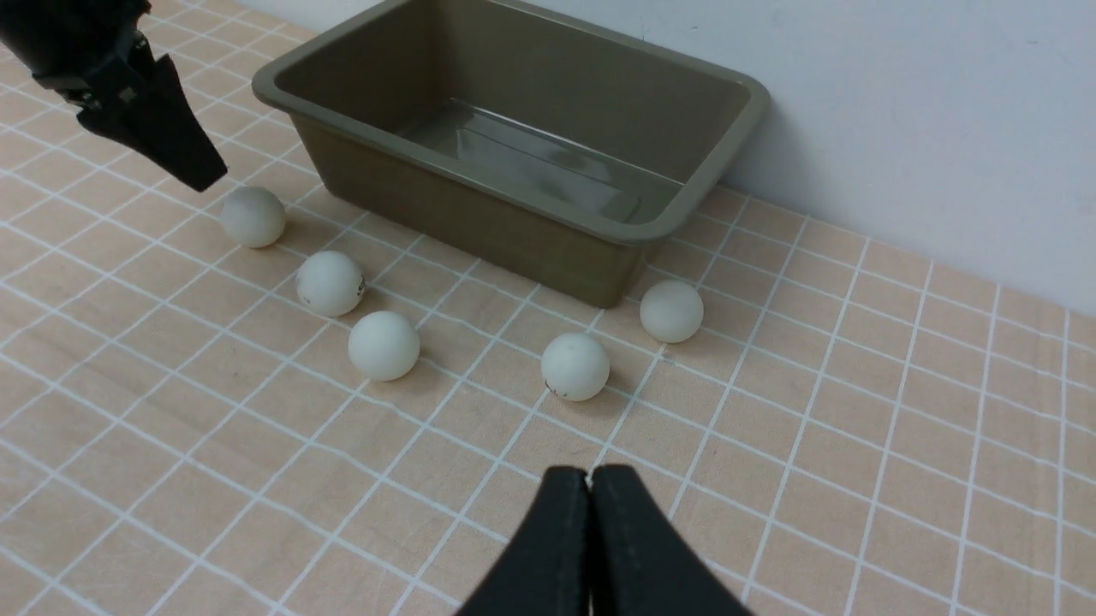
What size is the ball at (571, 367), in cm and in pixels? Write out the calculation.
True size: about 3.9 cm
Endpoints: (541, 367), (609, 367)
Apparent size = 609 - 541 = 68 px
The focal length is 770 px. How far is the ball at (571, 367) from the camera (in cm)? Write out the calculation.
Depth = focal length * true size / apparent size = 770 * 3.9 / 68 = 44.2 cm
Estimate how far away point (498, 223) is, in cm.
49.0
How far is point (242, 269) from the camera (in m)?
0.513
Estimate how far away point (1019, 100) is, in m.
0.499
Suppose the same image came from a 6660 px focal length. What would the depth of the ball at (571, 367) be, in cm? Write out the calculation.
Depth = focal length * true size / apparent size = 6660 * 3.9 / 68 = 382.0 cm
